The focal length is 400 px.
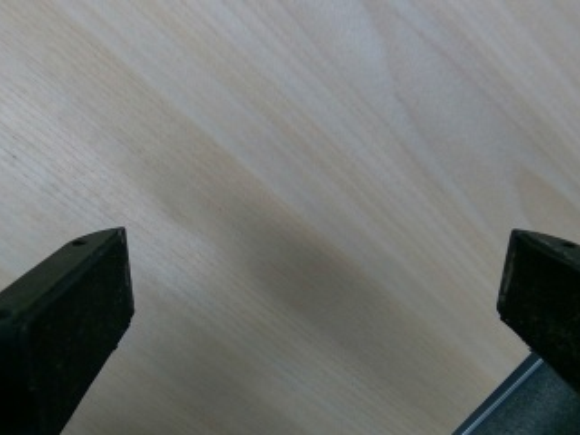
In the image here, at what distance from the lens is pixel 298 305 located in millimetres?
155

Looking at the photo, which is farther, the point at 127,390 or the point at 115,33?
the point at 127,390

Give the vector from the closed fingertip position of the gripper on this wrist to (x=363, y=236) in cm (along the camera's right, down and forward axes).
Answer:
(2.2, 0.1, 3.9)

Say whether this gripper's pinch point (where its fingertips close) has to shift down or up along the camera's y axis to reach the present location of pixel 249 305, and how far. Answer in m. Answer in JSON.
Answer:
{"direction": "down", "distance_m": 0.028}

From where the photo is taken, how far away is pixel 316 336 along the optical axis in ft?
0.518

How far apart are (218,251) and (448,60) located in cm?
10.8

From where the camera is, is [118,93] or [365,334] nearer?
[118,93]

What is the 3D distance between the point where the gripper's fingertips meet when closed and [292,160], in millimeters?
41

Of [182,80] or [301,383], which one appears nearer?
[182,80]

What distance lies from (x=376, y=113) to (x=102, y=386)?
149 millimetres

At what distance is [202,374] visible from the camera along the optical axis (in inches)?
6.15

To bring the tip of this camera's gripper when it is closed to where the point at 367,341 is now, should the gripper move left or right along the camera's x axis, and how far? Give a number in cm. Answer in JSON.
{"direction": "right", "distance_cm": 2.5}

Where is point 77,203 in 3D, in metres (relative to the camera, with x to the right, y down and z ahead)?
(-0.076, -0.005, 0.138)

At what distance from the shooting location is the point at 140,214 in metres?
0.141

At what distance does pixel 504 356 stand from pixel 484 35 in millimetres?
128

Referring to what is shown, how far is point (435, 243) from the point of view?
0.509 ft

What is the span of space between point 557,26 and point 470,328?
0.119m

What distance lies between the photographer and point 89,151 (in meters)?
0.135

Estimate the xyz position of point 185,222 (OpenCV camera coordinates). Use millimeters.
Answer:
(-38, 2, 143)

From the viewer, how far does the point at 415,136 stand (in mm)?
146

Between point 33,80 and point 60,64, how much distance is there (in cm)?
1.1

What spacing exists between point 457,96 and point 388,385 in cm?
11.8

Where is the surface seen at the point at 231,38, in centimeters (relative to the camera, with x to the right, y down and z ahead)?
(-2.0, -6.0, 13.2)

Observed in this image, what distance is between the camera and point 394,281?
157mm

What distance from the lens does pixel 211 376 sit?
6.17 inches
